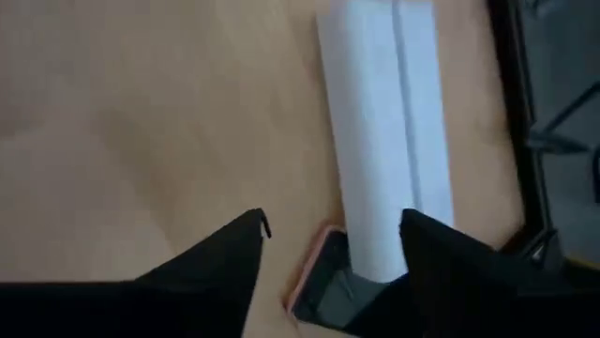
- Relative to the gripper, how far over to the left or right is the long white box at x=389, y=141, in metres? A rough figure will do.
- It's 0.05 metres to the right.
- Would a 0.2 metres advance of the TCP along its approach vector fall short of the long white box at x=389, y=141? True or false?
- false
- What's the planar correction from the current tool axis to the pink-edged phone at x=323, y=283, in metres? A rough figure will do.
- Go 0.01 metres to the right and 0.10 metres down.
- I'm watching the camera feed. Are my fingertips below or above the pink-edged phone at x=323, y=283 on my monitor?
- In the image, the fingertips are above the pink-edged phone at x=323, y=283.
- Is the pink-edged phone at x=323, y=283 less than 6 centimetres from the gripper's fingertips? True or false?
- false
